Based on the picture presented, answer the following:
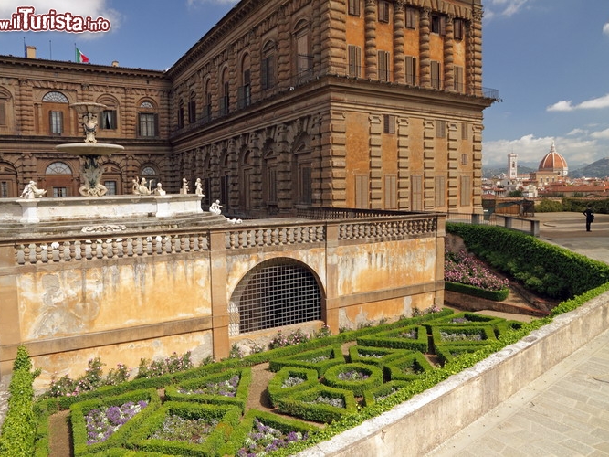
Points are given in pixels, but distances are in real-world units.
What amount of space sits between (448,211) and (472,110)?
22.8 feet

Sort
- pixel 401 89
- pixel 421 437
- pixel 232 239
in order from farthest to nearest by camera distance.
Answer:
pixel 401 89 > pixel 232 239 > pixel 421 437

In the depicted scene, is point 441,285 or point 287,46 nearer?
point 441,285

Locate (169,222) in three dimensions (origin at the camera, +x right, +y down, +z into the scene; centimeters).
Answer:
(-486, -21, 1673)

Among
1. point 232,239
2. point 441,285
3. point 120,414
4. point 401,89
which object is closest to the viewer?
point 120,414

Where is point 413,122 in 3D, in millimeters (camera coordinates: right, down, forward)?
(6484, -6348, 27924)

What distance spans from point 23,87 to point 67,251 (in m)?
41.5

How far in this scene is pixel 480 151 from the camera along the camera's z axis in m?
31.7

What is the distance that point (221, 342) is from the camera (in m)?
12.8

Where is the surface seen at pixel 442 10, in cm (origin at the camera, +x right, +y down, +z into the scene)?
(863, -1364, 2932)

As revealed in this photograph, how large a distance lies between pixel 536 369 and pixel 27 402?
10065 mm

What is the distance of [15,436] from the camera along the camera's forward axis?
708 centimetres

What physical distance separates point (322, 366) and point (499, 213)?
2913cm

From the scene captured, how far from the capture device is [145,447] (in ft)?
27.1

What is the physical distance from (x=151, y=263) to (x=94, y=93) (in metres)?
41.7

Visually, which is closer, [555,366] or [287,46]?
[555,366]

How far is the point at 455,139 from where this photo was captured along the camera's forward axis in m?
30.1

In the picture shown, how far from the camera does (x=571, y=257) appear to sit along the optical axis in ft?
57.1

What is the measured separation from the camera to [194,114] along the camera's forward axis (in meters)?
45.5

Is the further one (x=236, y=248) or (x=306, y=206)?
(x=306, y=206)

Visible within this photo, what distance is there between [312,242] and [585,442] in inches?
337

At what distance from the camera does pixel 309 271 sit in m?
14.4

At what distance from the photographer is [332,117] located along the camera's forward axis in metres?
24.5
